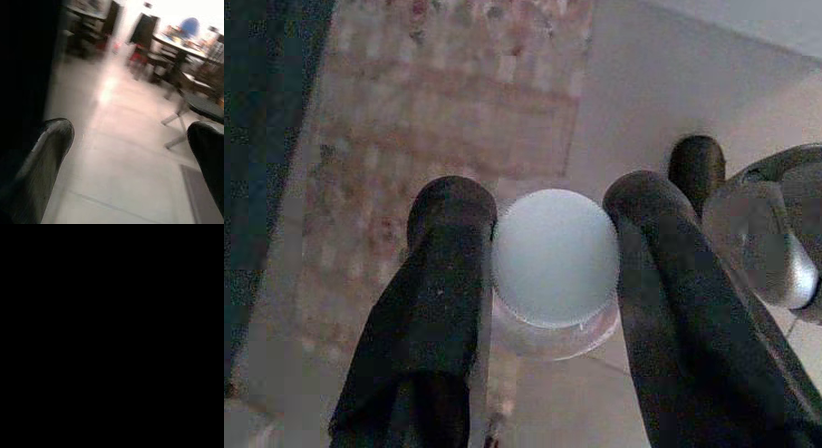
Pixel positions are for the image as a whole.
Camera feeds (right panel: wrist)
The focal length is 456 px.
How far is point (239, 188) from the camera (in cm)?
65.7
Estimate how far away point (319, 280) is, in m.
0.733
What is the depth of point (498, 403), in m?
0.689
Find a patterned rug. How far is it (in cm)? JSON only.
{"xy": [451, 126], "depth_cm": 66.9}
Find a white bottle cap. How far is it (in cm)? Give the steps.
Position in the image: (556, 258)
Opposite edges: (556, 189), (556, 328)
Size in the image = 328 − 189 = 139 px
Physical size ≈ 2.7 cm
Depth = focal length × physical size / size in the image = 456 × 2.7 / 139 = 8.9 cm
